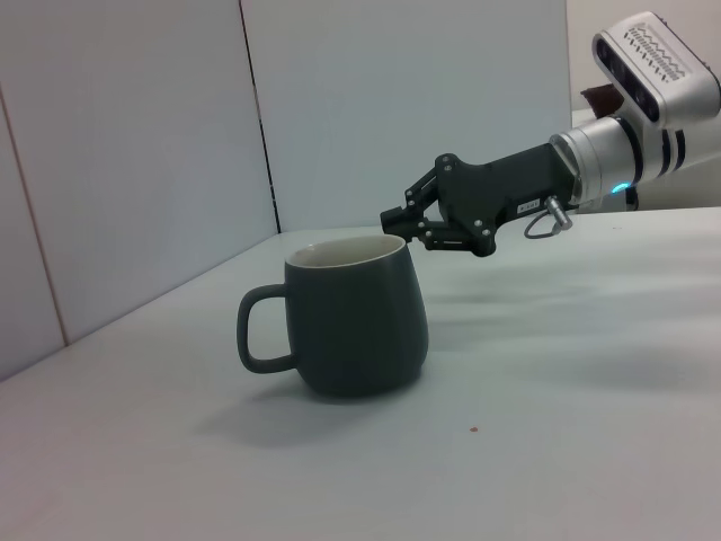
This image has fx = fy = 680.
which farther point 551,183 or point 69,293: point 69,293
point 178,142 distance from viewpoint: 77 centimetres
depth offset point 293,144 relative to point 397,277: 50 centimetres
camera depth of point 490,339: 49 centimetres
point 513,510 depth: 31 centimetres
point 397,277–point 293,144 distance: 54 centimetres
direct distance point 69,293–point 513,510: 46 centimetres
